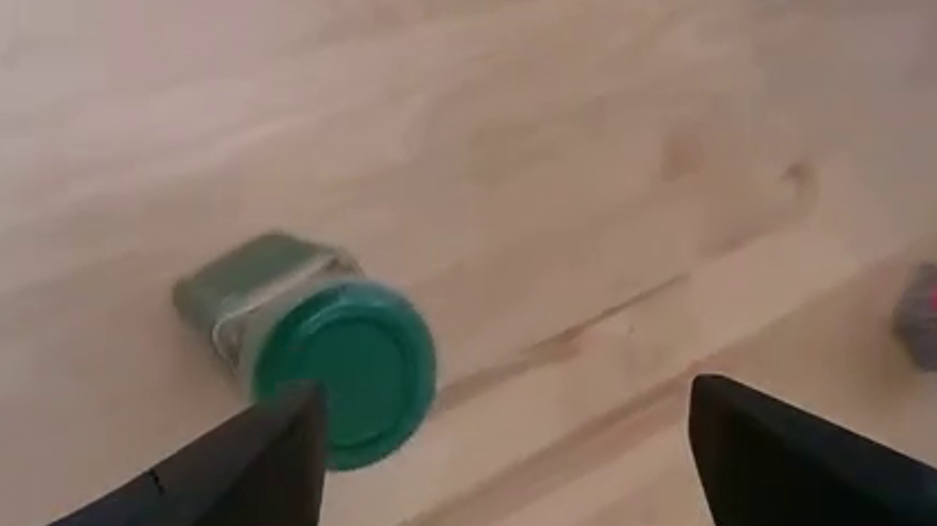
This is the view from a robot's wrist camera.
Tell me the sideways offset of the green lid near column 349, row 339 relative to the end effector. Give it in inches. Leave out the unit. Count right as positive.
-1.1
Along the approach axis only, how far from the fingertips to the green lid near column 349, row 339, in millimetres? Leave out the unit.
55
